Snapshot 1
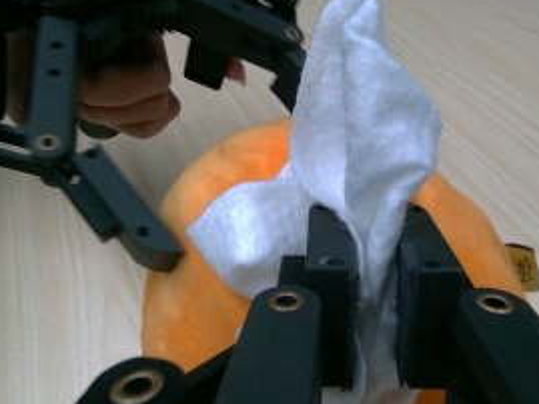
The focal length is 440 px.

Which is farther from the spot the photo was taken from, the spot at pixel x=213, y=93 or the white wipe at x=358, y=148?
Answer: the spot at pixel x=213, y=93
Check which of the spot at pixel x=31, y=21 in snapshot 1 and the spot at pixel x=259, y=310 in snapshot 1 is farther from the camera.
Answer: the spot at pixel x=31, y=21 in snapshot 1
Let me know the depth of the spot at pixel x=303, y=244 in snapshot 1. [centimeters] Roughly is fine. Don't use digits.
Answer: nine centimetres
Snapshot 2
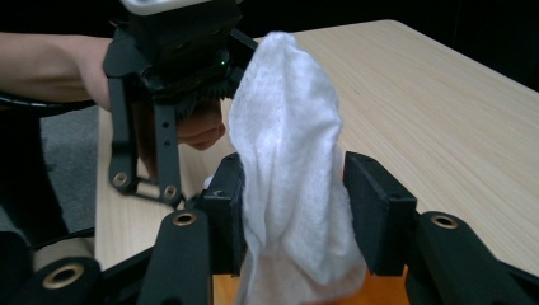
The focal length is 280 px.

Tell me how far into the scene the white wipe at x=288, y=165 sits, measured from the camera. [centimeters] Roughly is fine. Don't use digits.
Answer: eight centimetres
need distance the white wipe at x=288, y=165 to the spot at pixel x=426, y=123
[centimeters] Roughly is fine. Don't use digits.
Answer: thirty-four centimetres
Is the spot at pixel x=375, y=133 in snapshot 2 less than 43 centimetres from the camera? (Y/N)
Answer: Y
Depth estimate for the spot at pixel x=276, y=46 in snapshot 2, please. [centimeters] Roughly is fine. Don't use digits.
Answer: eight centimetres
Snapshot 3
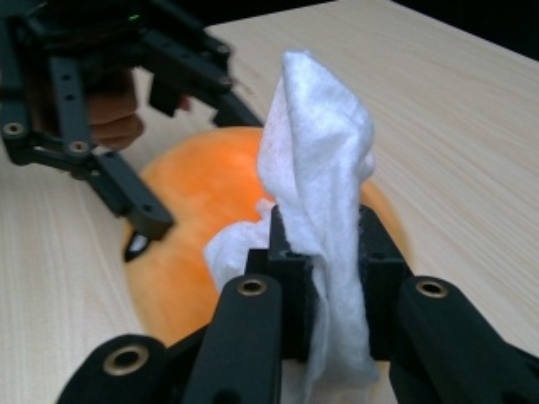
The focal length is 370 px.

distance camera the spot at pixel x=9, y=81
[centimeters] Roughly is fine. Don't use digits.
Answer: fourteen centimetres
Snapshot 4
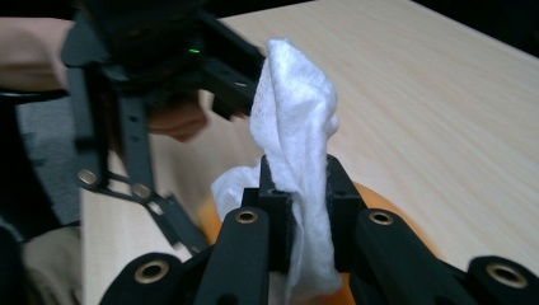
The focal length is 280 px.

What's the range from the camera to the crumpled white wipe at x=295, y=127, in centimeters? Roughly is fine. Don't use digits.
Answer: eight centimetres
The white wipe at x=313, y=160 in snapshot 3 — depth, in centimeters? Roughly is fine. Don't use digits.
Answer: eight centimetres
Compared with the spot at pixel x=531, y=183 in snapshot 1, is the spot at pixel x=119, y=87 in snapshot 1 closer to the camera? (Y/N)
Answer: Y
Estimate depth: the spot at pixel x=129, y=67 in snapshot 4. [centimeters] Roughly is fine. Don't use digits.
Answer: thirteen centimetres
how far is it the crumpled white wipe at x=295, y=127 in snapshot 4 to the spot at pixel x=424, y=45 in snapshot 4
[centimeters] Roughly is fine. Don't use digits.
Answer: forty-four centimetres
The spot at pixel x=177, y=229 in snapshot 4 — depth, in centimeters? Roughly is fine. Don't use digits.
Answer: twelve centimetres
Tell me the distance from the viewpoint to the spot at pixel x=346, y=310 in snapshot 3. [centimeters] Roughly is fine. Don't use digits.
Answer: seven centimetres
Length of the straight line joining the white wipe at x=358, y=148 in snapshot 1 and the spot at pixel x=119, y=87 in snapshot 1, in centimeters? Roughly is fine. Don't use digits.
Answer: thirteen centimetres
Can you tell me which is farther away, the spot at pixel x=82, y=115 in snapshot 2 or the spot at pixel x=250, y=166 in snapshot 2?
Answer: the spot at pixel x=82, y=115 in snapshot 2
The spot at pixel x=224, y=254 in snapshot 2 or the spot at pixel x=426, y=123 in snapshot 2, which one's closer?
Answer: the spot at pixel x=224, y=254 in snapshot 2
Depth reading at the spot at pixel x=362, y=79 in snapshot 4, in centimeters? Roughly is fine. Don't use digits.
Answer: thirty-six centimetres
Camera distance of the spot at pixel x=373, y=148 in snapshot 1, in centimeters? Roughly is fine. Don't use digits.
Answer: eight centimetres
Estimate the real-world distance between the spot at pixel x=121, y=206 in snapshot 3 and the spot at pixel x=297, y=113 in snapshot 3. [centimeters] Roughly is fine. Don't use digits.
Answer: nine centimetres
